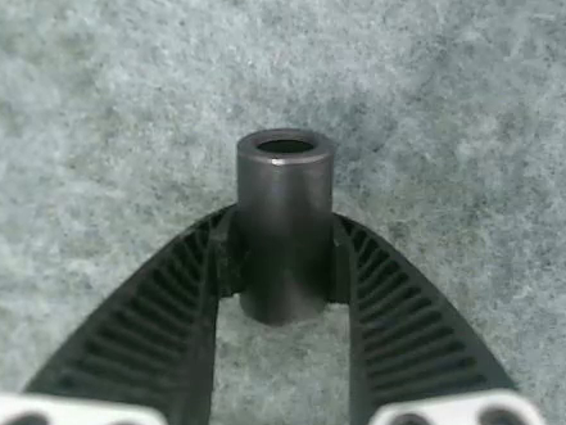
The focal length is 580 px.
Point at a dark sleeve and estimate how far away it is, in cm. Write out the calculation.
Position in the image: (284, 199)
Endpoints: (286, 129), (286, 324)
Size in pixels = 324 - 129 = 195 px
Actual size ≈ 3.9 cm
Distance from the camera = focal length · actual size / size in pixels = 580 · 3.9 / 195 = 11.6 cm
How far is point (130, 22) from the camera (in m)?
0.132
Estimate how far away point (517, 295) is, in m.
0.146
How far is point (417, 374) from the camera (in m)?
0.084
